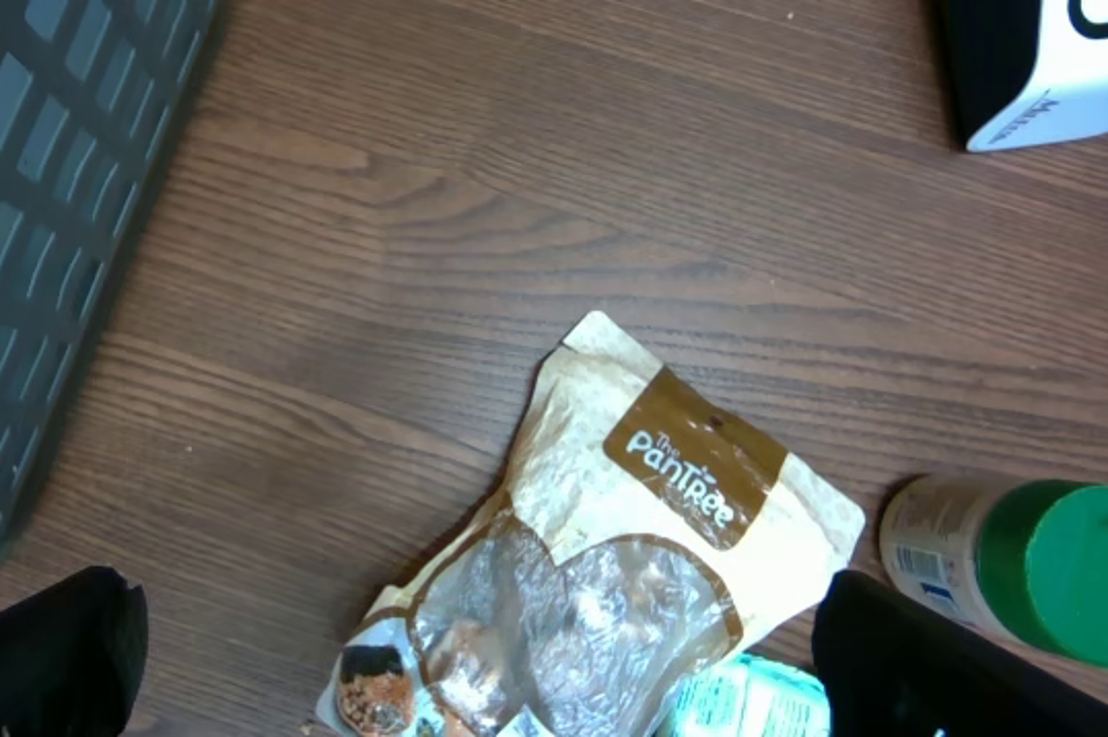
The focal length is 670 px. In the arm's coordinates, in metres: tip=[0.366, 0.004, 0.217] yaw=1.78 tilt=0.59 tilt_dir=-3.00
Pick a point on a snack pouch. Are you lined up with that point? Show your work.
Snack pouch: pixel (620, 556)
Going straight down, the gripper lands at: (432, 505)
Gap right in the picture ≈ 0.080 m
Gap up in the picture ≈ -0.018 m
Picture right, in the arm's axes = (cos(yaw), sin(yaw)) = (cos(1.78), sin(1.78)) = (-0.208, 0.978)
Picture up, in the arm's axes = (-sin(yaw), cos(yaw)) = (-0.978, -0.208)
Move = gap right × picture right + gap up × picture up = 0.080 × (-0.208, 0.978) + (-0.018) × (-0.978, -0.208) = (0.001, 0.082) m
New position = tip + move = (0.366, 0.004) + (0.001, 0.082) = (0.367, 0.086) m
Length of the move = √(0.001² + 0.082²) = 0.082 m
Lined up (within 0.02 m)? 0.082 ≥ 0.02, so no
